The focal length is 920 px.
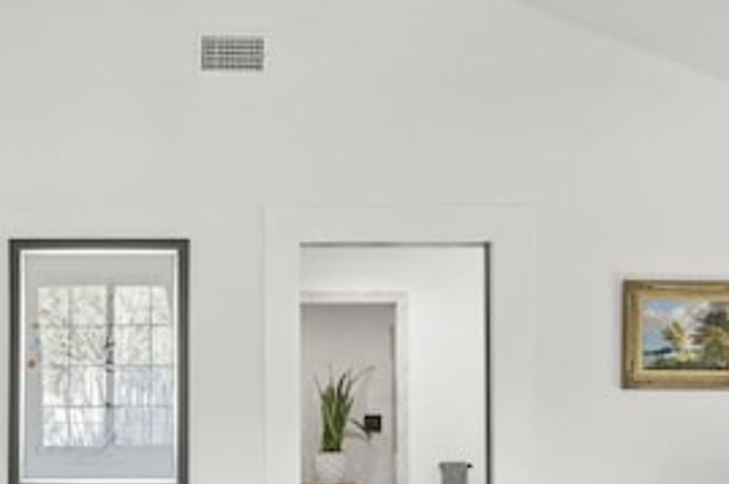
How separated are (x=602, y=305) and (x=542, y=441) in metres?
0.57

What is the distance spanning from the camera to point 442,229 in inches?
140

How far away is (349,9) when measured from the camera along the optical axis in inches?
143

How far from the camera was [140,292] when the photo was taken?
3.39m

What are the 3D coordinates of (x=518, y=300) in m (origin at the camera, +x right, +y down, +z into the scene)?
(0.57, 0.23, 3.58)

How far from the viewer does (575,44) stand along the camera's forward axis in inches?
147

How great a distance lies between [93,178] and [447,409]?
3.18 metres

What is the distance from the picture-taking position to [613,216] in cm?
367

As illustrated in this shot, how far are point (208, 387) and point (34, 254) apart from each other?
825mm

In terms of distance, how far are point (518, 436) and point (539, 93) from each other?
131cm

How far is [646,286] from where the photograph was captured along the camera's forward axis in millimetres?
3621

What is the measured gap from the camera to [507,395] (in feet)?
11.6

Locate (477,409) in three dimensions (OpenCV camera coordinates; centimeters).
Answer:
(71, 108, 590)

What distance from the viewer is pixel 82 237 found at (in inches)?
133

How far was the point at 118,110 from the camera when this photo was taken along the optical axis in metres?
3.45

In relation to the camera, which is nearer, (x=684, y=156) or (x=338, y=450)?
(x=684, y=156)

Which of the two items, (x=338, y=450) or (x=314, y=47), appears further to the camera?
(x=338, y=450)

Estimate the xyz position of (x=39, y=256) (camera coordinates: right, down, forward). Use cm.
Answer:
(-123, 6, 335)

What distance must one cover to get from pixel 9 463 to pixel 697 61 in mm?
2993

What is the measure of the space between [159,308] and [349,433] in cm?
397

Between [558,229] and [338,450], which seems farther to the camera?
[338,450]
